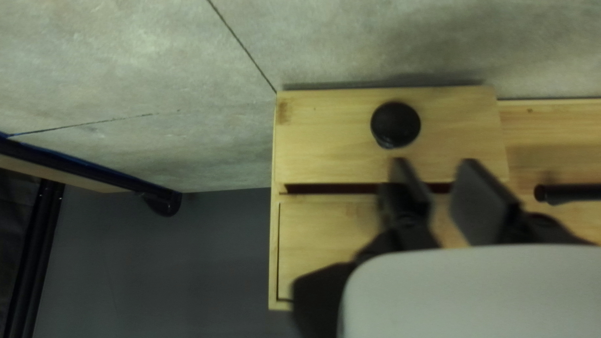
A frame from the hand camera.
Input: Measured side to side, is the round black knob larger than 10 millimetres?
Output: Yes.
Input: Range to the round black knob? A rough figure will do. Tell me briefly.
Output: The camera sees the round black knob at a depth of 224 millimetres.
